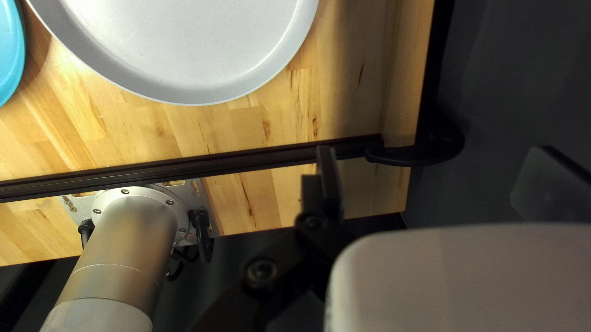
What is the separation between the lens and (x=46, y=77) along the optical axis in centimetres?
33.5

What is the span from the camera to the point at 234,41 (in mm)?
329

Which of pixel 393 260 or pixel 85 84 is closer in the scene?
pixel 393 260

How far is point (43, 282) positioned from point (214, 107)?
704 mm

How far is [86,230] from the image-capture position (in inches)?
17.58

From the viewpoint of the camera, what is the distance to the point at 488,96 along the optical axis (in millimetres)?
389

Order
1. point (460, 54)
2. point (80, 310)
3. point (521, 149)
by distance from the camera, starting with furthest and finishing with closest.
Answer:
point (460, 54), point (521, 149), point (80, 310)

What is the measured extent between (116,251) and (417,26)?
1.302ft

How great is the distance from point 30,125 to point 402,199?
483 mm

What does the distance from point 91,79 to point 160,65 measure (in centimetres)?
7.5

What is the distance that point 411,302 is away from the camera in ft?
0.208

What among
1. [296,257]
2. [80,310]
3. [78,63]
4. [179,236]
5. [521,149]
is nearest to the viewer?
[296,257]

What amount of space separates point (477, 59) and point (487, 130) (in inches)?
3.42

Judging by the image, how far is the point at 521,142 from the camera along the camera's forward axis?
351 millimetres

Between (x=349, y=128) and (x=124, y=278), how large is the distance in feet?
0.980

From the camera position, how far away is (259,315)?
0.283ft

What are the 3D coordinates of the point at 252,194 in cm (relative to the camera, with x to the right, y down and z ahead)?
(-5.5, 4.2, 45.9)

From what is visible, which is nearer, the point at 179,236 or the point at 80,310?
the point at 80,310

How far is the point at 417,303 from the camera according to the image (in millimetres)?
63

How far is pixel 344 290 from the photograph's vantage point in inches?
2.69

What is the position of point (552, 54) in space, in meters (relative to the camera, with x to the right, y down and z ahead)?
(0.240, -0.102, 0.301)

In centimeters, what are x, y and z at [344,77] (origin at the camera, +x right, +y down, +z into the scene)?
(5.8, -9.7, 36.2)

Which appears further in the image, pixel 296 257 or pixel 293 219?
pixel 293 219
